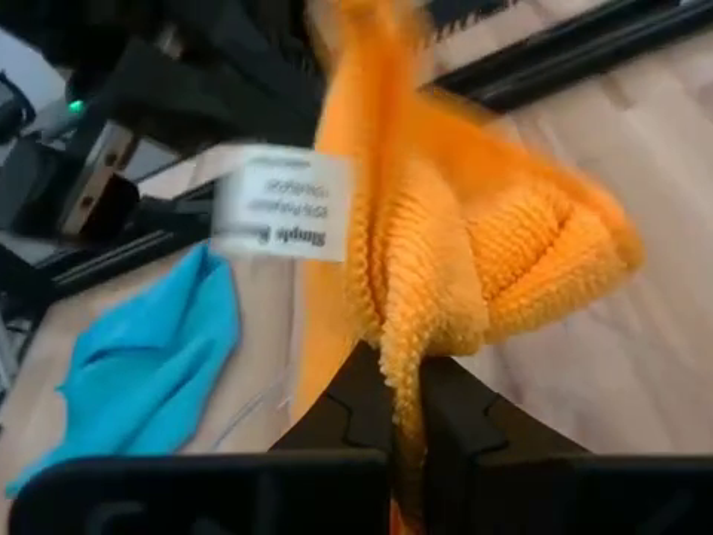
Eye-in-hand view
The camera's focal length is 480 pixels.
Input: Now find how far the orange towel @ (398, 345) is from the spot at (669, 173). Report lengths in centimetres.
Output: 30.2 cm
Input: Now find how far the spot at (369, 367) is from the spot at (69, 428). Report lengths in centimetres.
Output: 36.5 cm
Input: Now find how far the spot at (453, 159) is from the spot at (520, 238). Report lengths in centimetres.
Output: 2.4 cm
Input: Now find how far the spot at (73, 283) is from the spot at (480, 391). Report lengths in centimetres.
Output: 57.5 cm
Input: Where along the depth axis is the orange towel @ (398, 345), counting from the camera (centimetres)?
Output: 8.5 cm
